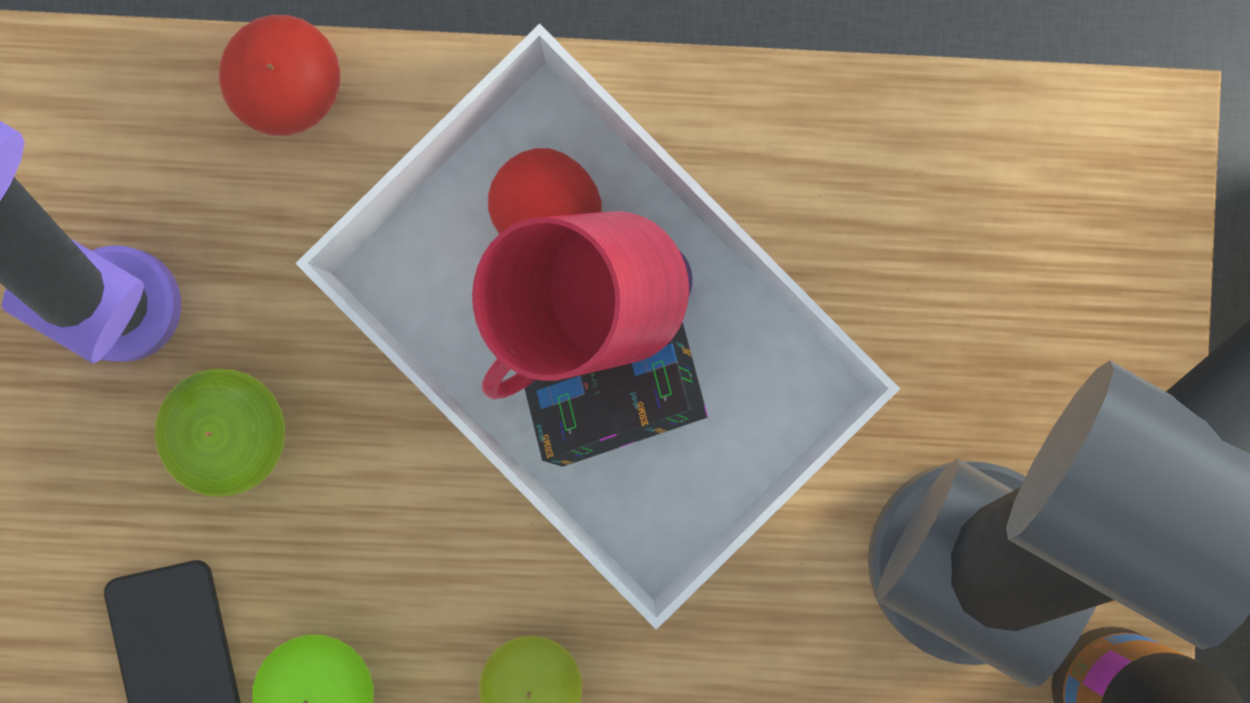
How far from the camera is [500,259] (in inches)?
53.19

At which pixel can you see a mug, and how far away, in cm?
[571,297], 142.1 cm

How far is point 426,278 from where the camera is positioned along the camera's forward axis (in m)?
1.506

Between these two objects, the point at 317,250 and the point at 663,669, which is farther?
the point at 663,669

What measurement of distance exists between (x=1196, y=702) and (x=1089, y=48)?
98.0 cm

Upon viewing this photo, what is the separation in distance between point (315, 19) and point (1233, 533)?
4.147 feet

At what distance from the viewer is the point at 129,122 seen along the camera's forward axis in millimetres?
1510

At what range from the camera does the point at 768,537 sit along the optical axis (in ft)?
4.943

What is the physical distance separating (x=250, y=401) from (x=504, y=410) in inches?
6.39

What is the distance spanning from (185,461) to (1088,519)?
60.2 cm

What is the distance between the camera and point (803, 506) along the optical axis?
4.944 feet

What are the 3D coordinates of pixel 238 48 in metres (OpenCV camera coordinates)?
(-0.235, -0.185, 1.450)

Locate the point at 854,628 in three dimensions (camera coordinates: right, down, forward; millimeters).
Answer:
(145, 175, 1506)

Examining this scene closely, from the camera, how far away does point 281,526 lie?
150.6 centimetres

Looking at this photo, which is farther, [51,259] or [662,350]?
[662,350]

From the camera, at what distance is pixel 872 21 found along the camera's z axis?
2.136 m

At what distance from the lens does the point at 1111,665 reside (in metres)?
1.381

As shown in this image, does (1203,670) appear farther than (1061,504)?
Yes
